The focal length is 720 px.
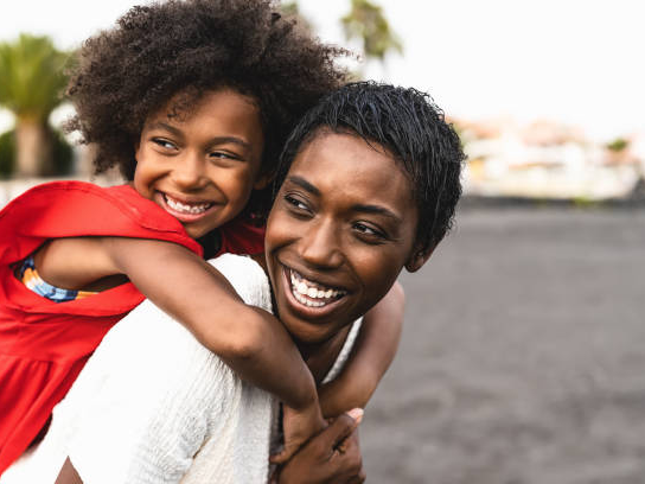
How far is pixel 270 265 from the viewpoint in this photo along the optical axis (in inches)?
69.5

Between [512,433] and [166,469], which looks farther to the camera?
[512,433]

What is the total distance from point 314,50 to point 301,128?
0.61 m

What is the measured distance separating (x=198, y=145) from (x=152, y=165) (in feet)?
0.54

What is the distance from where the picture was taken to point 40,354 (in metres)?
1.94

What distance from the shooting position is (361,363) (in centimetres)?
208

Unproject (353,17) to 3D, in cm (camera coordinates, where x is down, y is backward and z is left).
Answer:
(-1298, -4151, -182)

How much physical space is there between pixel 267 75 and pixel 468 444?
3.89 meters

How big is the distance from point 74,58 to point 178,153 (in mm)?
815

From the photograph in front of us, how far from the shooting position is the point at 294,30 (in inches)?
96.4

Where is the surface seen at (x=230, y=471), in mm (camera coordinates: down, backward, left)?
(473, -1485, 189)

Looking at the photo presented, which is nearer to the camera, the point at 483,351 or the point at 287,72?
the point at 287,72

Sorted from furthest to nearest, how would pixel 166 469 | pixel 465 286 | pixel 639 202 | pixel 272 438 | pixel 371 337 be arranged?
pixel 639 202
pixel 465 286
pixel 371 337
pixel 272 438
pixel 166 469

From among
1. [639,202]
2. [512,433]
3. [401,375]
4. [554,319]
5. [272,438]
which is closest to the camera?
[272,438]

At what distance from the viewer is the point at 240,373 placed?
1495mm

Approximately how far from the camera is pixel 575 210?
3100 centimetres

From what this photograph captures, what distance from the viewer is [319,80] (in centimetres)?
239

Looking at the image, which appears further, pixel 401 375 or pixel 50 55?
pixel 50 55

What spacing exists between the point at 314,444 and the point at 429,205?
662mm

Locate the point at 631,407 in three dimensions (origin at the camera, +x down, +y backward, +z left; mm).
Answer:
(1420, -6146, -2652)

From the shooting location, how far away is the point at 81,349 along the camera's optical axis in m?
1.91

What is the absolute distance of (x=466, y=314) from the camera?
9.88 metres

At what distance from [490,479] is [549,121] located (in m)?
57.7
